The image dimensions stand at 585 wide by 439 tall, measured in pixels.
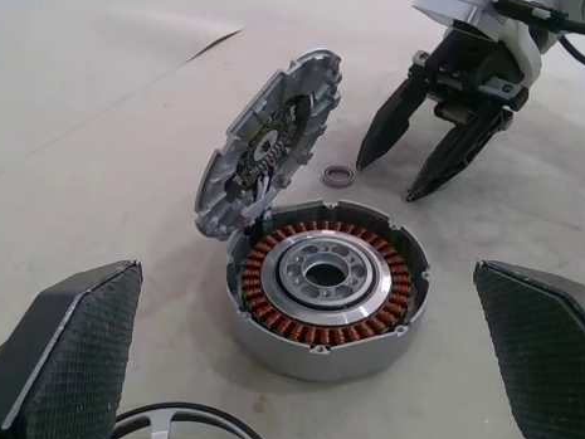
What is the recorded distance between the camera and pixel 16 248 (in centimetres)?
27.0

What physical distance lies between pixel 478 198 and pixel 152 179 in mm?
207

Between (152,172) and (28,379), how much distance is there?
0.903 feet

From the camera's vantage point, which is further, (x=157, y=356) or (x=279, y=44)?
(x=279, y=44)

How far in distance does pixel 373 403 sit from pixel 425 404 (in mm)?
22

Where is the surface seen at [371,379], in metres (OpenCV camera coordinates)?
(0.034, 0.070, 0.216)

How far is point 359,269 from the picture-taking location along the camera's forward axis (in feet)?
0.778

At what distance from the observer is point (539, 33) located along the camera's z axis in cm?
29.3

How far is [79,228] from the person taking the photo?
283 millimetres

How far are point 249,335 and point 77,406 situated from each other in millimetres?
144

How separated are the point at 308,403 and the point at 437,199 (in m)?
0.162

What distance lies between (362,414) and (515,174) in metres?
0.211

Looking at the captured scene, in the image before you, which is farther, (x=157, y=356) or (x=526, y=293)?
(x=157, y=356)

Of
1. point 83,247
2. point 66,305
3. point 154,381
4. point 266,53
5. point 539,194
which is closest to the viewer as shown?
point 66,305

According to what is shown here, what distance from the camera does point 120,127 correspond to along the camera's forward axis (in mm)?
365

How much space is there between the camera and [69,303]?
0.235ft

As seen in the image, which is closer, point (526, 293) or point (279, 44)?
point (526, 293)

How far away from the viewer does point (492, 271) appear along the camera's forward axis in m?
0.098

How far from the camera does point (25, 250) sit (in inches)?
10.59

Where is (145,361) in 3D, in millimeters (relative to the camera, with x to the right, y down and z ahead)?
(-66, 64, 219)

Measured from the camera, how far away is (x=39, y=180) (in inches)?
12.46

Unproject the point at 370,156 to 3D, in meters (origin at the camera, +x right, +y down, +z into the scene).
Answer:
(0.050, -0.041, 0.328)

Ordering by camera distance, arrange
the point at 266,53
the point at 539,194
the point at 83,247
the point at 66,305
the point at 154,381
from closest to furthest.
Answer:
1. the point at 66,305
2. the point at 154,381
3. the point at 83,247
4. the point at 539,194
5. the point at 266,53
